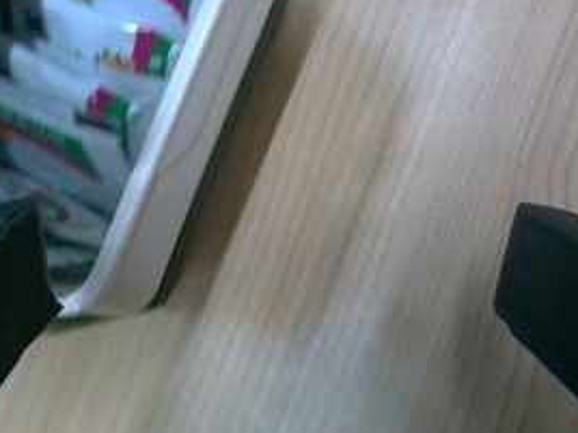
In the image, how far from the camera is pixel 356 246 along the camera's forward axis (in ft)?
0.487

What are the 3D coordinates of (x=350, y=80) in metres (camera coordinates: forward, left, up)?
(0.164, -0.021, 0.047)

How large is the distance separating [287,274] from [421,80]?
7.5 centimetres

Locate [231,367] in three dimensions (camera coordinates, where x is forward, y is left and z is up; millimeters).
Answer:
(159, 20, -51)

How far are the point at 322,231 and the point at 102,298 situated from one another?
73 millimetres

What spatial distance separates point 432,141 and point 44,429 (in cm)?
19.8

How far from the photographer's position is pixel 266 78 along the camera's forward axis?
0.183 meters

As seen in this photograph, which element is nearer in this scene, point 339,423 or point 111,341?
point 339,423

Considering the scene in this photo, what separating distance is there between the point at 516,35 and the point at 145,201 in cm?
11.4

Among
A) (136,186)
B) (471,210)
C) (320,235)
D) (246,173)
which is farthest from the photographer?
(246,173)

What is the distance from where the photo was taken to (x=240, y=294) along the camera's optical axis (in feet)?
0.540

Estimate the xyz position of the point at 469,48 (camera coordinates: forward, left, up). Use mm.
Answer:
(146, -53, 51)

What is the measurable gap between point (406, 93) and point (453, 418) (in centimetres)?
9.4

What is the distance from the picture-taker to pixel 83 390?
192 mm

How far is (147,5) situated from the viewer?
0.133 m

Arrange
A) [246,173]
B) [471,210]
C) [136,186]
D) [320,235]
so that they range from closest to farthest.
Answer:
[136,186] → [471,210] → [320,235] → [246,173]

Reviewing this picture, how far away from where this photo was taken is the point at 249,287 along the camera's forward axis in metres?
0.164

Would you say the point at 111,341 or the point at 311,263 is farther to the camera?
the point at 111,341

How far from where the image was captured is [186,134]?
0.396 feet

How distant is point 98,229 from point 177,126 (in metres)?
0.046

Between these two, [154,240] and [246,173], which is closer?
[154,240]

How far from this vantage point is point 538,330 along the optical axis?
0.088 metres

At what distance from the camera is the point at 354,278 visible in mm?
146
